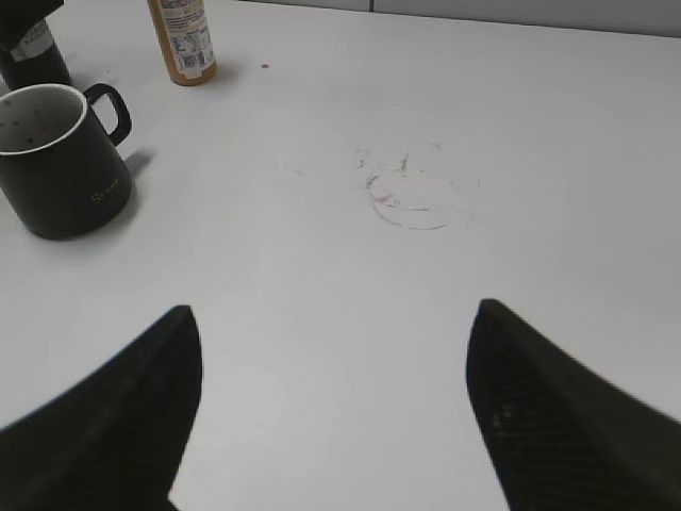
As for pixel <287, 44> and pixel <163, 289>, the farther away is pixel <287, 44>.
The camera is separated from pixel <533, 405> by 0.09 metres.
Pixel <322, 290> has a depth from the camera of 0.38 metres.
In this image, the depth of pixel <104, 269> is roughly 0.40 metres.
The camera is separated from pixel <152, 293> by 0.38 metres.
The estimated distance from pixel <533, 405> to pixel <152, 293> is 0.34 metres.
